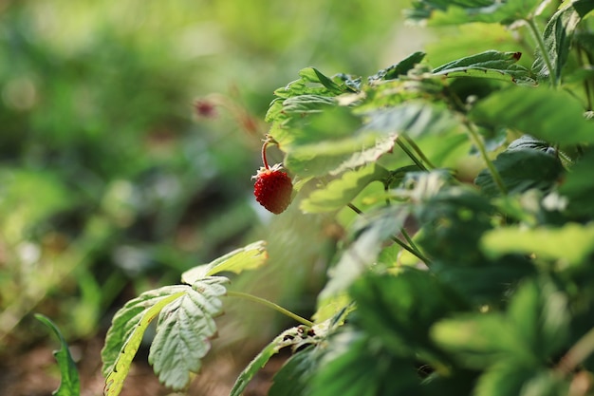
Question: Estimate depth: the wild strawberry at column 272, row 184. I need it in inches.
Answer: Depth: 13.7 inches.

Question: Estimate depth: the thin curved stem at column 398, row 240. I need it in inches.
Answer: Depth: 13.1 inches.

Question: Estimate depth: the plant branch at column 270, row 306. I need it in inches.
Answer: Depth: 13.6 inches.

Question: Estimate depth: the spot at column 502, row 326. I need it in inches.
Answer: Depth: 9.6 inches.

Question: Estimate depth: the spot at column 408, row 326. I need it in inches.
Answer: Depth: 10.5 inches.

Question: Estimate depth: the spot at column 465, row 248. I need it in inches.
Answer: Depth: 10.6 inches.

